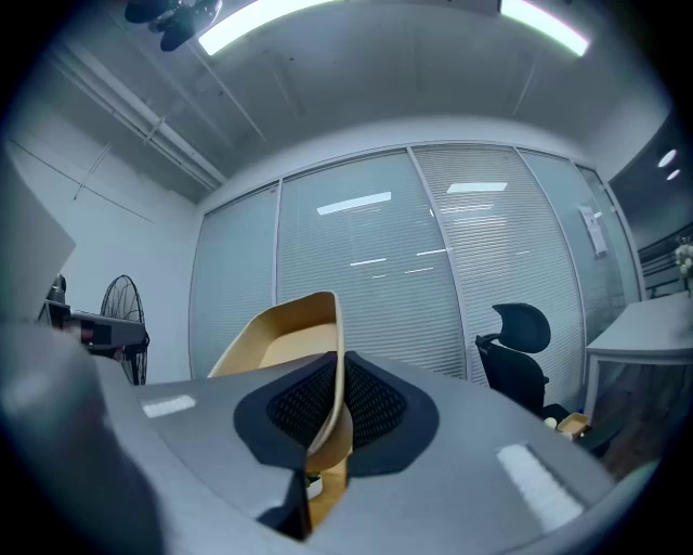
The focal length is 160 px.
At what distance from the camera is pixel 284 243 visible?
1064 millimetres

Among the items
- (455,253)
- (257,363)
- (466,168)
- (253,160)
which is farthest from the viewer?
(253,160)

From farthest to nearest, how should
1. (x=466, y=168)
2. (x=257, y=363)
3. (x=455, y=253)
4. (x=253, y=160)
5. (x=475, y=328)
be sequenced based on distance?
(x=253, y=160) → (x=466, y=168) → (x=455, y=253) → (x=475, y=328) → (x=257, y=363)

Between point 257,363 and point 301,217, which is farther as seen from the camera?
point 301,217

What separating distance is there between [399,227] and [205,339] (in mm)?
1703

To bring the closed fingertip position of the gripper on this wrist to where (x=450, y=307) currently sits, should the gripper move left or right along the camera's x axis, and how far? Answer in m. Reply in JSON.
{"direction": "right", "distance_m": 0.545}

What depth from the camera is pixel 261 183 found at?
1260 mm

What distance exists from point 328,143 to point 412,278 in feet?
4.344

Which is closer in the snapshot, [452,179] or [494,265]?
[494,265]

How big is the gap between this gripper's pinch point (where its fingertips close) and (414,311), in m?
0.783

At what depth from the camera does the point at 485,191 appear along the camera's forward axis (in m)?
0.828

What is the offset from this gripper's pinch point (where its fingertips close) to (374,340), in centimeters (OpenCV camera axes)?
(14.9, 28.4, 69.9)

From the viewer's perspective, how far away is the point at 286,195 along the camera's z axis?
116.9 cm

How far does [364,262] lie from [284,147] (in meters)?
1.466

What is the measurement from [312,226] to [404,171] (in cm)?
73.7

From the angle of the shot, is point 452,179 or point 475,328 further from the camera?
point 452,179

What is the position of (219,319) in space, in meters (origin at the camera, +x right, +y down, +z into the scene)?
(-0.990, 0.339, 1.066)

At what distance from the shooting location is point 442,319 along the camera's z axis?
751 millimetres

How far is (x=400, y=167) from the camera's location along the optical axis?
3.281 ft

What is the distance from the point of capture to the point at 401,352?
76.1cm

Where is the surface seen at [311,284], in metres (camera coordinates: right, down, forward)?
(-0.208, 0.053, 0.953)

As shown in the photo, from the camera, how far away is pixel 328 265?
954mm

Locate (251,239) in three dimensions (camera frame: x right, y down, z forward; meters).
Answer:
(-0.732, -0.283, 1.148)

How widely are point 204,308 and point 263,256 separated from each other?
2.511 feet

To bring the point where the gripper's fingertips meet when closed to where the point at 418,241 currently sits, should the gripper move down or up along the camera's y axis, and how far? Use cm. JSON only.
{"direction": "up", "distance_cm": 24.6}

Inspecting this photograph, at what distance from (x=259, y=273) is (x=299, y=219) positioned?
468 millimetres

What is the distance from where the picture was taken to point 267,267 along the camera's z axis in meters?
1.050
